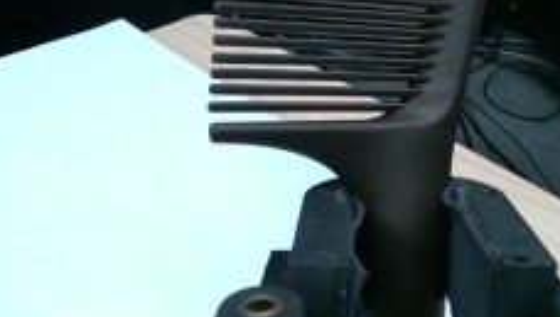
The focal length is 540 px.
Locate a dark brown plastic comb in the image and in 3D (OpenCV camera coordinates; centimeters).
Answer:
[377,82], at (1.8, -1.4, 9.6)

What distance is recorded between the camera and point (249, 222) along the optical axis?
12.76 inches

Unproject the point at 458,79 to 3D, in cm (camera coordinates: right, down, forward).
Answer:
(3.2, -1.4, 9.4)

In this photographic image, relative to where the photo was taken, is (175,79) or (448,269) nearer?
(448,269)

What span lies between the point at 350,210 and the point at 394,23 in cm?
3.4

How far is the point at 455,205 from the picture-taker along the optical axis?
3.54 inches

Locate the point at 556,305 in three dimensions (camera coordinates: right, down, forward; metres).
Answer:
(0.036, 0.019, 0.064)

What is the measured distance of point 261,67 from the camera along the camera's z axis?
0.10 meters

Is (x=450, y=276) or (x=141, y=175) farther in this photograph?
(x=141, y=175)

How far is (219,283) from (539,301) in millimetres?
236

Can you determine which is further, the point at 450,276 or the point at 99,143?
the point at 99,143

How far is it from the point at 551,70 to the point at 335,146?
6.151 feet

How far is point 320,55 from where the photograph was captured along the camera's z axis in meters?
0.10

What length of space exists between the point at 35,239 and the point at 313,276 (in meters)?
0.28

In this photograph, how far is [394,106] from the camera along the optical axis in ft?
0.31

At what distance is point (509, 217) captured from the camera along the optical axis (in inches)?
3.24

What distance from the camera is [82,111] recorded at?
413 mm

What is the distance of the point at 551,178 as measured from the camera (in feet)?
4.31
